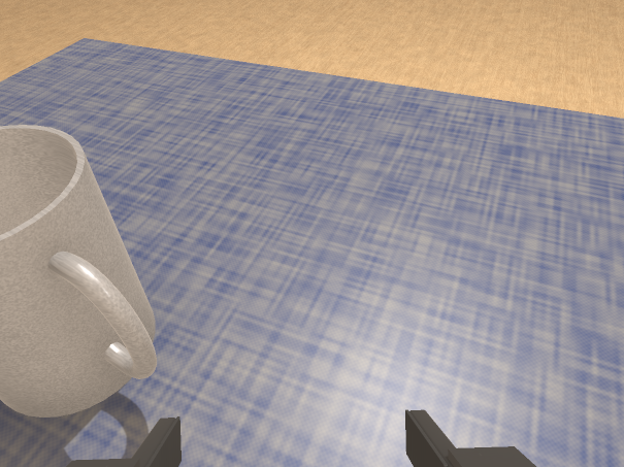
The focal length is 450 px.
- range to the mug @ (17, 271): 159 mm
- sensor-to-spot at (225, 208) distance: 338 mm
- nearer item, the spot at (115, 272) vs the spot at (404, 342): the spot at (115, 272)
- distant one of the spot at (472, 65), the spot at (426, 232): the spot at (472, 65)
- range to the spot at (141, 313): 236 mm
